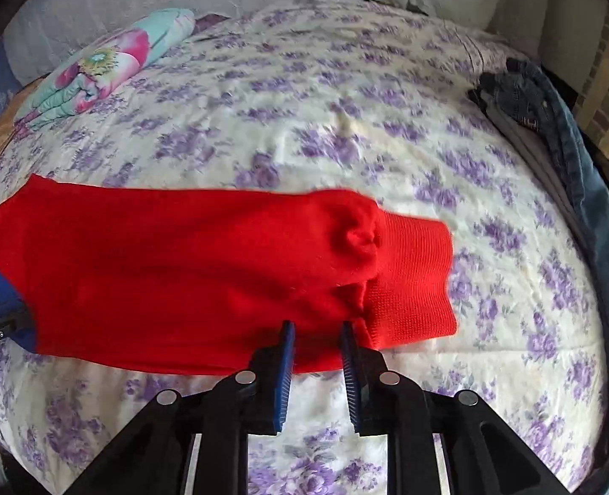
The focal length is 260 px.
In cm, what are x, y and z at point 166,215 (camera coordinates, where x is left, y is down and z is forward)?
(9.3, -2.3, 15.9)

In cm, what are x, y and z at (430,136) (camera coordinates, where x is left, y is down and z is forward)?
(-14.7, -13.4, 26.5)

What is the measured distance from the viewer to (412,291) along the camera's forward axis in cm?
13.8

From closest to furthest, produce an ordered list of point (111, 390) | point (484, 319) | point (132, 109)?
point (111, 390)
point (484, 319)
point (132, 109)

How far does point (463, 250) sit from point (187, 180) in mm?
237

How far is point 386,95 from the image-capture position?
316mm

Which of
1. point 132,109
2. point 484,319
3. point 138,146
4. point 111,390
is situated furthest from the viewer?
point 132,109

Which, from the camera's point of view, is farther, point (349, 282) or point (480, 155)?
point (480, 155)

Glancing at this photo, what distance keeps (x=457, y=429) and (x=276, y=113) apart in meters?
0.307

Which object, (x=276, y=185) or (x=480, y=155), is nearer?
(x=276, y=185)

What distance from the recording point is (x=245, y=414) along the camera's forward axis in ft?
0.207

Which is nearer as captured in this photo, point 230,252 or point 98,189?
point 230,252

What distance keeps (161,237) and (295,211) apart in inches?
3.46

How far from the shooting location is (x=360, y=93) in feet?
1.030

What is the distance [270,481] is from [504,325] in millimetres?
183

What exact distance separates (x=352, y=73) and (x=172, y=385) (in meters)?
0.467

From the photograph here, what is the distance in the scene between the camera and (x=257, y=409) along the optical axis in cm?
6.5

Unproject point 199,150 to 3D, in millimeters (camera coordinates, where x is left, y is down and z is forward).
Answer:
(104, -97, 232)

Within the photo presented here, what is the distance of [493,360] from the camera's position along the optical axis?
129mm

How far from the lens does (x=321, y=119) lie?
267mm

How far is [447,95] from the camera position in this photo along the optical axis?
364 millimetres

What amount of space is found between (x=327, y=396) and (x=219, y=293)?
0.081 m

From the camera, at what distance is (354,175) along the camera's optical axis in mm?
218
